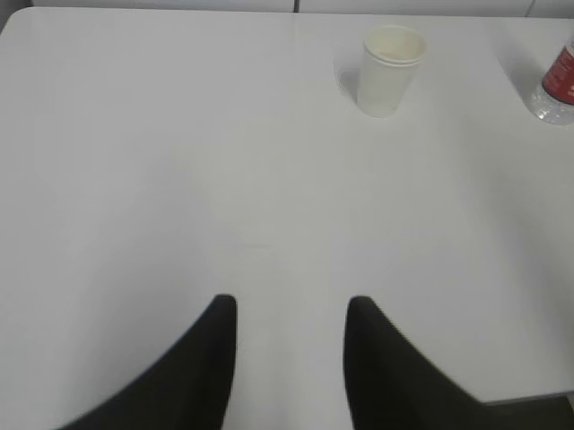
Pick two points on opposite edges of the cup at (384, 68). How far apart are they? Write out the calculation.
Real size ≈ 5.9 cm
Edges: (363, 58), (410, 82)
Apparent size = √((410 - 363)² + (82 - 58)²) = 53 px
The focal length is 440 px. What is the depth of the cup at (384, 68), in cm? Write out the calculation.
Depth = focal length × real size / apparent size = 440 × 5.9 / 53 = 49.0 cm
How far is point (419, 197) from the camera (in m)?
0.454
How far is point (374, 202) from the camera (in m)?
0.446
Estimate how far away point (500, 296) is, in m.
0.387
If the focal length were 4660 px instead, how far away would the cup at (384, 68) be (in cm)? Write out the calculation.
Depth = focal length × real size / apparent size = 4660 × 5.9 / 53 = 518.8 cm
